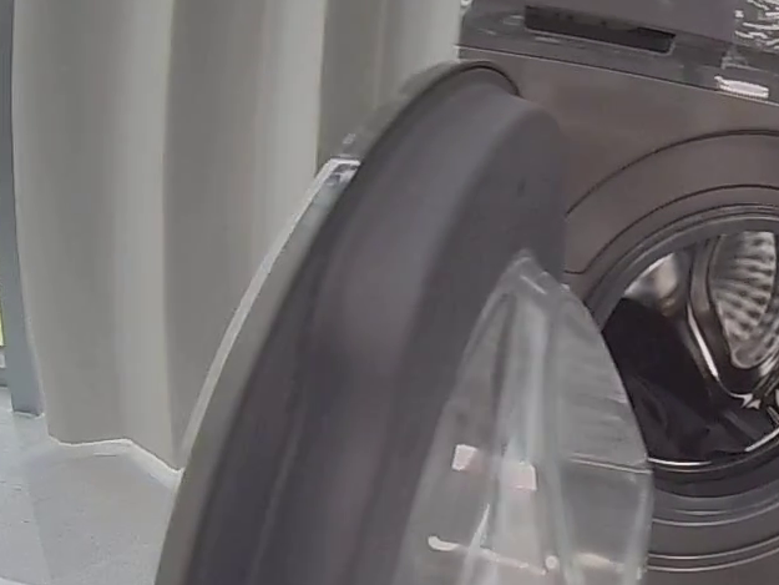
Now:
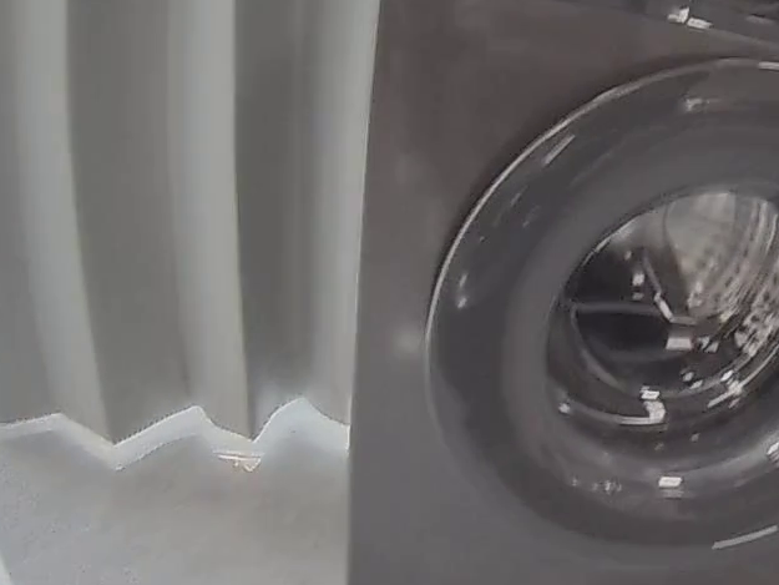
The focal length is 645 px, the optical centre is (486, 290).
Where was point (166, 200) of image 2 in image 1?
[244, 243]
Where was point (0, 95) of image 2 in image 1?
[98, 137]
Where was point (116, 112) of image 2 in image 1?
[204, 160]
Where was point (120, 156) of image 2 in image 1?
[205, 200]
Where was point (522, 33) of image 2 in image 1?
[576, 98]
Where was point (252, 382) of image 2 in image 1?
hidden
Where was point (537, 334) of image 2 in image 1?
hidden
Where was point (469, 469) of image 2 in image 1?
hidden
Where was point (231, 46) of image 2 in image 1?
[313, 105]
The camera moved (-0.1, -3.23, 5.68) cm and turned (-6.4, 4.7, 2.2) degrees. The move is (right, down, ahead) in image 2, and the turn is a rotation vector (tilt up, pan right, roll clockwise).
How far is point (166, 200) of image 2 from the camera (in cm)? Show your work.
In image 1: (244, 243)
Lens distortion: too large to triangulate
Estimated depth: about 85.5 cm
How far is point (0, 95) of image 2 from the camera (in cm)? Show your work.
In image 1: (98, 137)
Lens distortion: too large to triangulate
Estimated depth: about 73.2 cm
